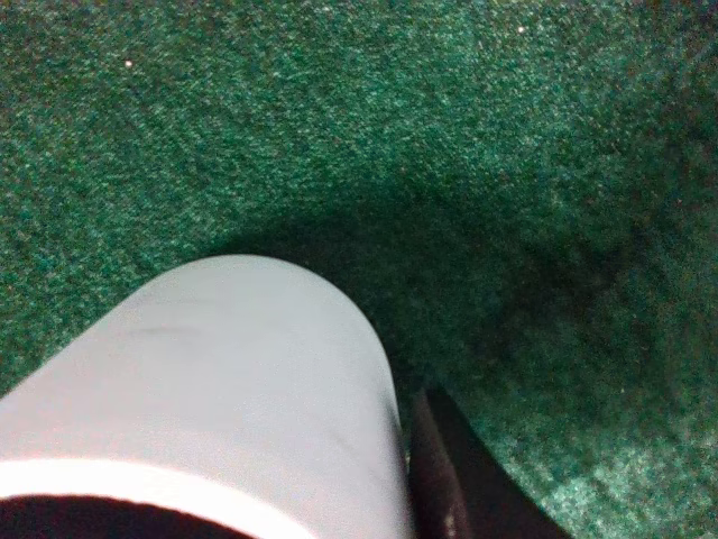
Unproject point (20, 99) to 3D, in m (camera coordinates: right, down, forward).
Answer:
(-0.083, -0.041, 0.168)

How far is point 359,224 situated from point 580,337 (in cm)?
6.3

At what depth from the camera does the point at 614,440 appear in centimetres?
17.8

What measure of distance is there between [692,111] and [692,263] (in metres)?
0.037

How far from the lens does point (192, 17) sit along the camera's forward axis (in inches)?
6.45

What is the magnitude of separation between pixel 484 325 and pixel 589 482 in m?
0.051

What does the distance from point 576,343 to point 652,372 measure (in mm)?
21

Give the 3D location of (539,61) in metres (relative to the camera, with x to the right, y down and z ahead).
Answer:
(0.043, -0.048, 0.163)

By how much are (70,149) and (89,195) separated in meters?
0.012

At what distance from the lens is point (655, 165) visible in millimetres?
166

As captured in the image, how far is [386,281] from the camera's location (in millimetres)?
173

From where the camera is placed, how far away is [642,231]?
169 millimetres

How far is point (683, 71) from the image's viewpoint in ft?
0.531

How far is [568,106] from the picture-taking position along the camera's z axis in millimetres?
164

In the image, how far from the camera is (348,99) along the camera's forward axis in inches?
6.53

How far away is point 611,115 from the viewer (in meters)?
0.164

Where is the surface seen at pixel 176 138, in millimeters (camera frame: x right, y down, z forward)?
(-45, -31, 169)

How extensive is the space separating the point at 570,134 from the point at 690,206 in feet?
0.112
